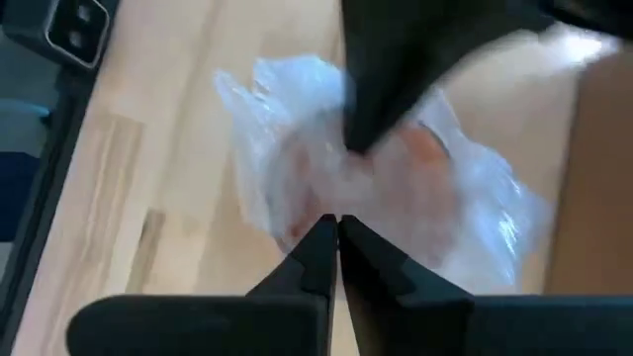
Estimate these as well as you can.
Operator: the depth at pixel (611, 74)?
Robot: It's about 25.3 cm away.
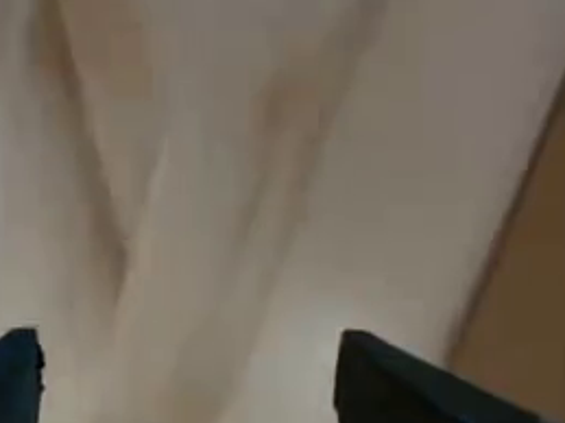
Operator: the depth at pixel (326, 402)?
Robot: It's about 27.7 cm away.
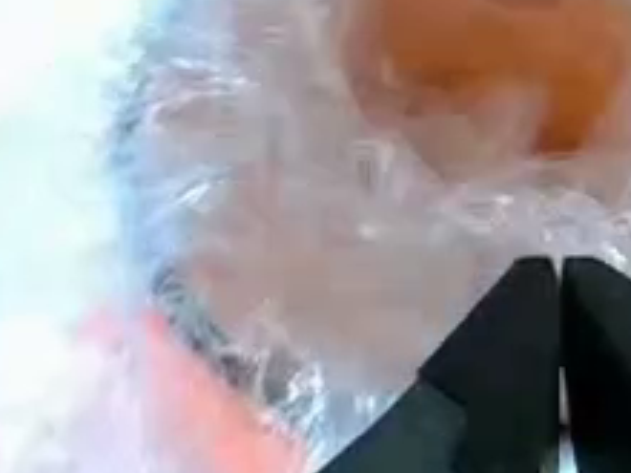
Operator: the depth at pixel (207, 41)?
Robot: It's about 14.6 cm away.
